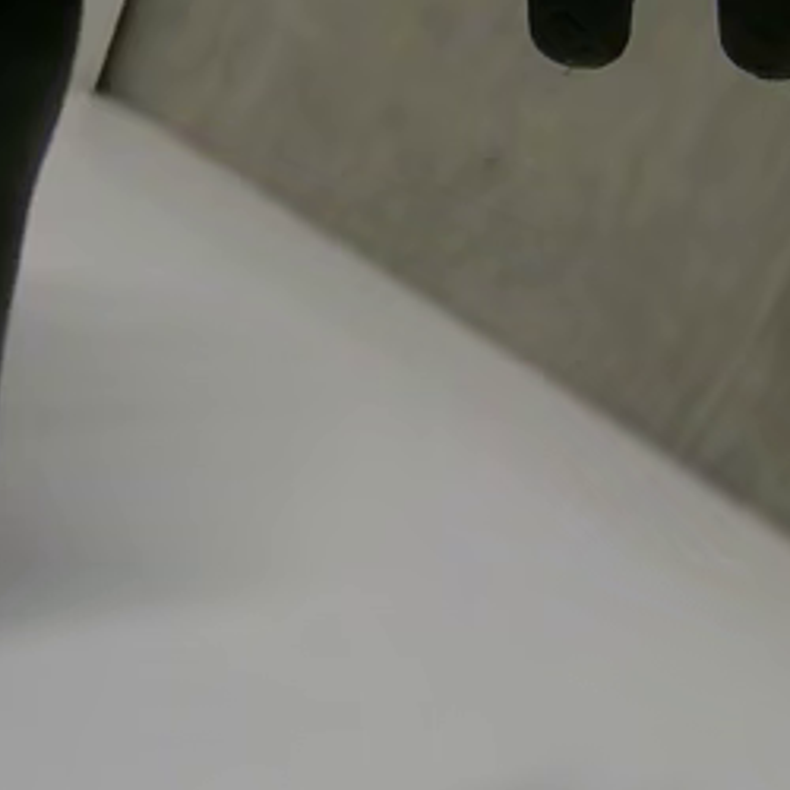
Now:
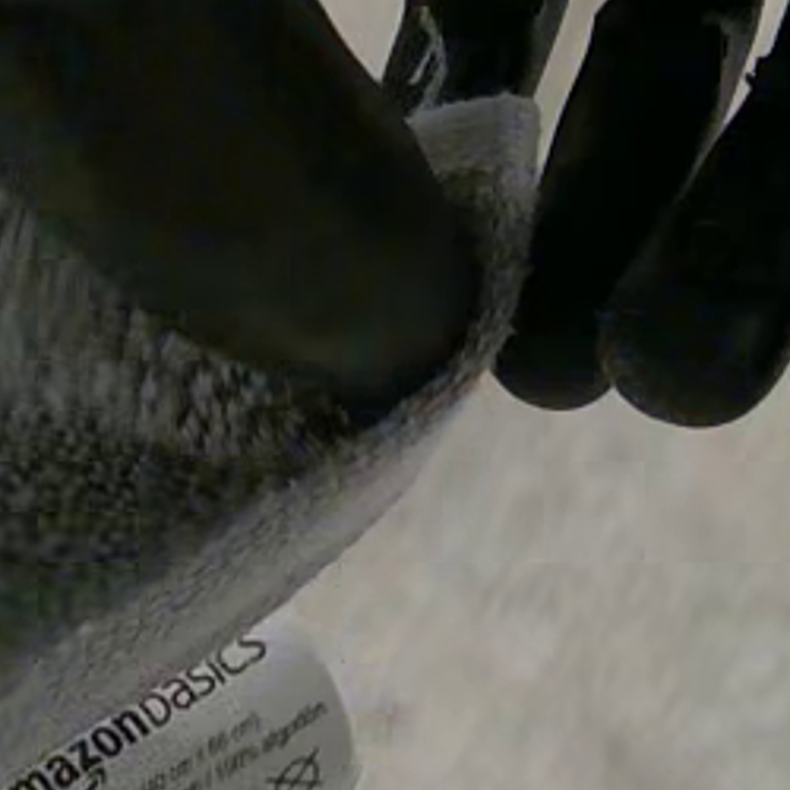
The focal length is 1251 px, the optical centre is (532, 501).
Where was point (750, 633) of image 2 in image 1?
out of view
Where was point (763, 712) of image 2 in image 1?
out of view
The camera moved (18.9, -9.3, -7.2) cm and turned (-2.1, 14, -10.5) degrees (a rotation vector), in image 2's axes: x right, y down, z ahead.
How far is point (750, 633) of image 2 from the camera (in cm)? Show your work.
Match in image 1: out of view, so can't triangulate
Depth by eye ≈ 68.7 cm
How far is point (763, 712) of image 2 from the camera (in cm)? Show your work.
Match in image 1: out of view, so can't triangulate
Depth by eye ≈ 68.6 cm
